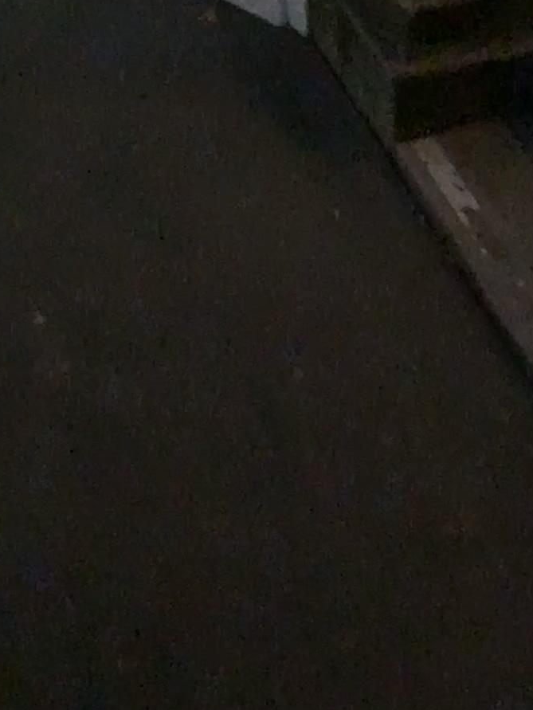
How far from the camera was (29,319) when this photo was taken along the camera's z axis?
2340 millimetres

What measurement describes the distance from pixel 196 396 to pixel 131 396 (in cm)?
11

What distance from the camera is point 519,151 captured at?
8.28ft

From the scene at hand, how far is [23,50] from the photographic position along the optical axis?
10.7ft

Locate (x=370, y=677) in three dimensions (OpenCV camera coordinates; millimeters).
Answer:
(134, 413, 1666)

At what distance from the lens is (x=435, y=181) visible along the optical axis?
8.13ft

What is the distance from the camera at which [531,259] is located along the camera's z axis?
225cm

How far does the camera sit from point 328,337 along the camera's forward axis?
221 centimetres

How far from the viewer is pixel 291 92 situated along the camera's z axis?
2900 millimetres

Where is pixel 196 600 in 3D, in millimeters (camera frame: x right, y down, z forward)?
(-95, 336, 1788)

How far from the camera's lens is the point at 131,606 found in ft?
5.89

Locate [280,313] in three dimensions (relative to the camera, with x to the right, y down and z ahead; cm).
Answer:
(3, -8, 227)

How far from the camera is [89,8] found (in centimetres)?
343

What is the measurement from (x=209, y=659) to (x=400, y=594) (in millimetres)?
273
